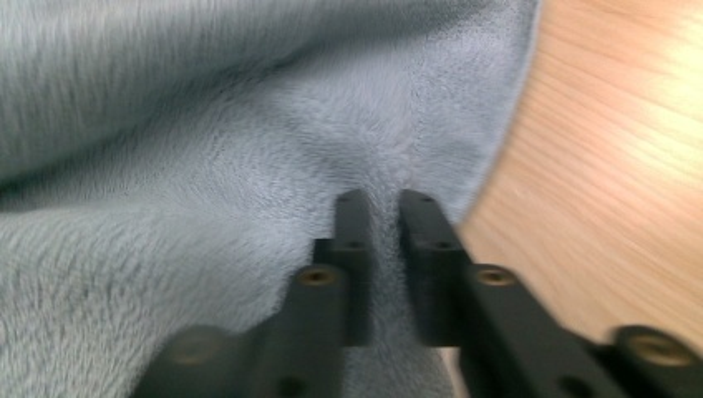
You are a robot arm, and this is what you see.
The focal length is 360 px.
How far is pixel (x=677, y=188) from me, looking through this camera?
13.1 cm
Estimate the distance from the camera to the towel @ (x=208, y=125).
15.3 cm
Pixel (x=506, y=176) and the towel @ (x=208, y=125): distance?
12.0 cm
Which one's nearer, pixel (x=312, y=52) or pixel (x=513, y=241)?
pixel (x=513, y=241)
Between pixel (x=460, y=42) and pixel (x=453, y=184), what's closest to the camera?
pixel (x=453, y=184)
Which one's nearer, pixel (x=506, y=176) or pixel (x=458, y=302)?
pixel (x=458, y=302)
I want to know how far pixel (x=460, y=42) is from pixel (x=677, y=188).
10.4 cm
